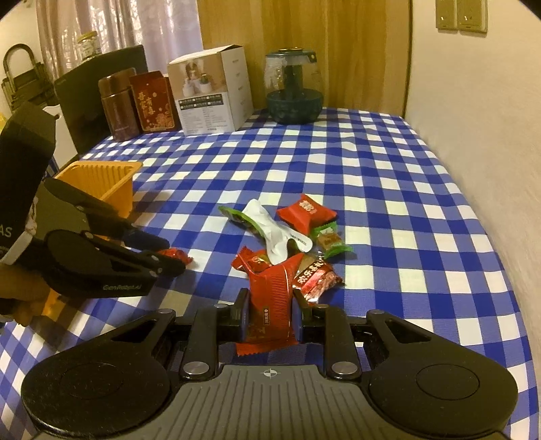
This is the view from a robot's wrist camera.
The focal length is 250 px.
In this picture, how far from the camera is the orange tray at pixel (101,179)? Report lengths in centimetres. Close to 34.9 centimetres.
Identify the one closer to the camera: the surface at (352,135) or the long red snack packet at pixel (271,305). The long red snack packet at pixel (271,305) is closer to the camera.
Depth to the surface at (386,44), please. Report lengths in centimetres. Somewhere near 42.0 centimetres.
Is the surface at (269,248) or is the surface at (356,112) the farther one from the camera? That would be the surface at (356,112).
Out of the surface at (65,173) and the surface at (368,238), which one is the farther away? I think the surface at (65,173).
